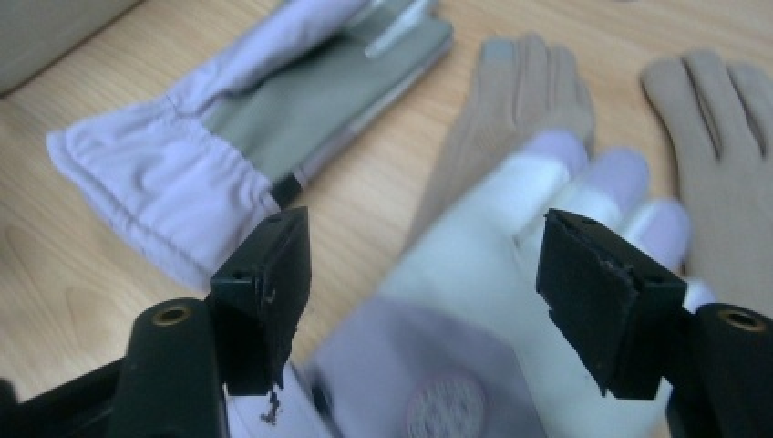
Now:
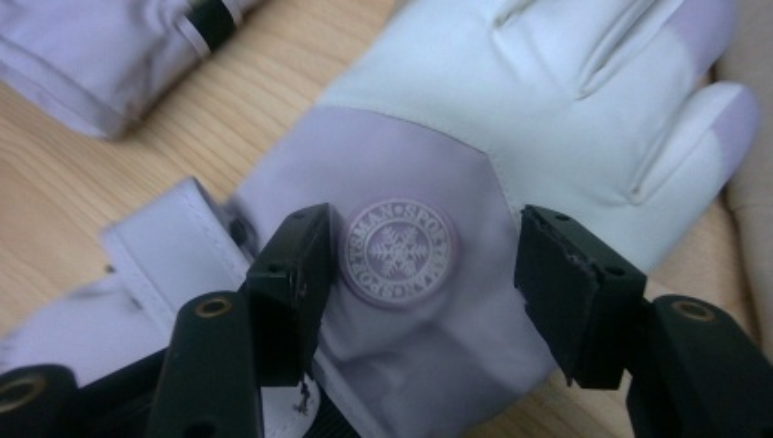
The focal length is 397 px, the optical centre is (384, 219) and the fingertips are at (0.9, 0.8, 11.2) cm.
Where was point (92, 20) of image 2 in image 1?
[202, 206]
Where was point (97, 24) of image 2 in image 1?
[206, 208]
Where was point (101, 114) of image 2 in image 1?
[204, 278]
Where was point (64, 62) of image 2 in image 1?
[183, 243]
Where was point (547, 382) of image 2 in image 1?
out of view
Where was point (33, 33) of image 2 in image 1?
[161, 219]
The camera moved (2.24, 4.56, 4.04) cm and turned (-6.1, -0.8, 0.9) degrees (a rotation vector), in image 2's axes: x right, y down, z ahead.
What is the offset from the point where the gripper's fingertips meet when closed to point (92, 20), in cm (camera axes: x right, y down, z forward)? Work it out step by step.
Same point in image 1: (202, 206)
Lens distortion: small
With the camera's turn undone = (202, 206) rotated by (6.1, 0.8, -0.9) degrees = (207, 166)
Parallax in y = 166 - 20 = 146 px
Pixels from centre = 166 - 219 = -53 px
Depth = (focal length * move down - pixels from centre * move ahead) / parallax = (397 * 4.56 - (-53) * 4.04) / 146 = (1810.32 - (-214.12)) / 146 = 2024.44 / 146 = 13.9 cm
Right of the camera ~ -10.4 cm
Down from the camera ~ -7.1 cm
From the fingertips = (right, down, depth) - fingertips = (-10.4, -7.1, 13.9) - (0.9, 0.8, 11.2) = (-11.3, -7.9, 2.7) cm
Would the fingertips close on that exact spot? no
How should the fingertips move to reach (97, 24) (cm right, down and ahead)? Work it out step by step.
Same point in image 1: (206, 208)
Lens distortion: small
With the camera's turn undone = (206, 208) rotated by (6.1, 0.8, -0.9) degrees = (211, 168)
Parallax in y = 168 - 24 = 144 px
Pixels from centre = 168 - 219 = -51 px
Depth = (focal length * move down - pixels from centre * move ahead) / parallax = (397 * 4.56 - (-51) * 4.04) / 144 = (1810.32 - (-206.04)) / 144 = 2016.36 / 144 = 14.0 cm
Right of the camera = (x - centre x) * depth / focal length = (97 - 384) * 14.0 / 397 = -10.1 cm
Down from the camera = (y - centre y) * depth / focal length = (24 - 219) * 14.0 / 397 = -6.9 cm
From the fingertips = (right, down, depth) - fingertips = (-10.1, -6.9, 14.0) - (0.9, 0.8, 11.2) = (-11.0, -7.7, 2.8) cm
Would the fingertips close on that exact spot? no
